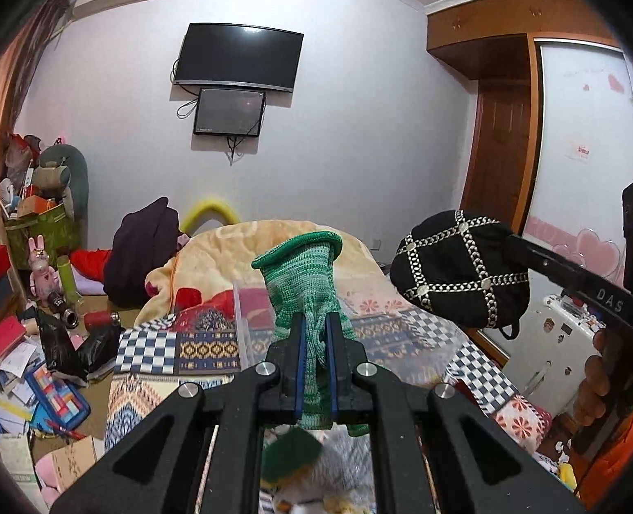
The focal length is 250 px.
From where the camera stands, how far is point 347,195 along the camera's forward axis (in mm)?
1762

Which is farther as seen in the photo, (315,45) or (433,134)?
(433,134)

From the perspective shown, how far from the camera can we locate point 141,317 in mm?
479

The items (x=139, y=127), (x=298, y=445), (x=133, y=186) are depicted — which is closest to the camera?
(x=298, y=445)

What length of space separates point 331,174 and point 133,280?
1.380 metres

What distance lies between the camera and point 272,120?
4.488ft

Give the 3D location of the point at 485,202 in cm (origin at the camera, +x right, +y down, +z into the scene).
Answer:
(147.4, -48.0, 180.9)

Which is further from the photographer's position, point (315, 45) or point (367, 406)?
point (315, 45)

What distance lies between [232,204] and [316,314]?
1.525m

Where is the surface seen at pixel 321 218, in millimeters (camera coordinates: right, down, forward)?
(32, -271, 1762)

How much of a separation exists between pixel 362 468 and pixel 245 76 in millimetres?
1619

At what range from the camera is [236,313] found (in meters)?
0.244

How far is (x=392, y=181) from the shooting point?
6.025ft

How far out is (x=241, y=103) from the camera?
119.8 cm

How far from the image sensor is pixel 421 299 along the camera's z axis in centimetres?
16.1

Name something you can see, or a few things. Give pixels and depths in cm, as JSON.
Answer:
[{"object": "bed", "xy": [186, 353], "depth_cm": 26.8}, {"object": "green knit glove", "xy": [307, 287], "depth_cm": 12.2}]

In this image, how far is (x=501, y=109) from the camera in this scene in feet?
4.819

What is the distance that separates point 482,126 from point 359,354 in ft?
8.384
